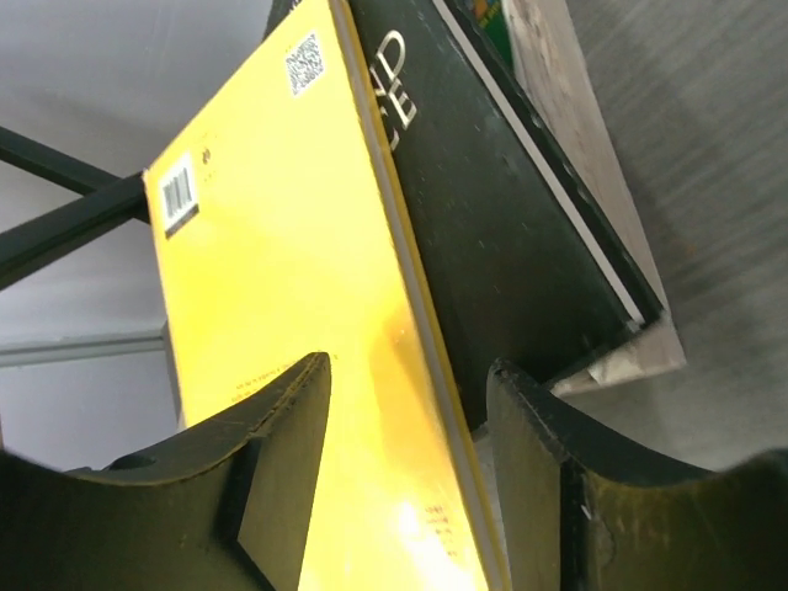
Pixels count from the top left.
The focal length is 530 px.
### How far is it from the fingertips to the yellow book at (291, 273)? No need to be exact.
About 7 cm.

